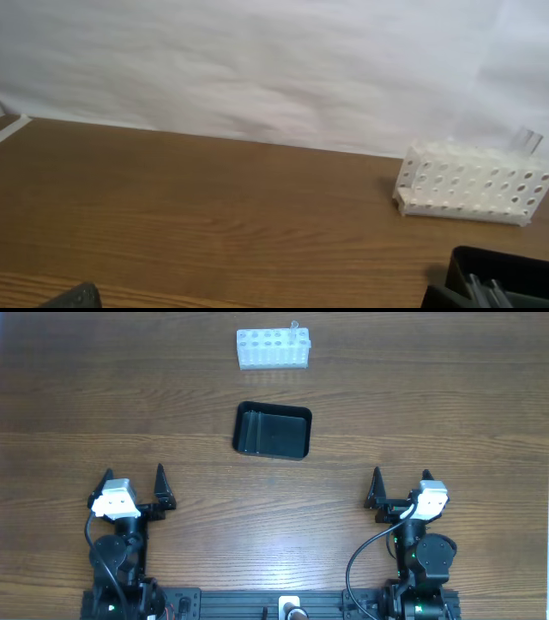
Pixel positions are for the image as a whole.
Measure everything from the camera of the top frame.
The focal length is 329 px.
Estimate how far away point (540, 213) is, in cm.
49.2
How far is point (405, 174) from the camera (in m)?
0.463
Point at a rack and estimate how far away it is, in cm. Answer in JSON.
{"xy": [473, 181], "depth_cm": 43.2}
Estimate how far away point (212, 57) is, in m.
0.576
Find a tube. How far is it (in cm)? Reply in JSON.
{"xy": [525, 138], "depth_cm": 50.4}
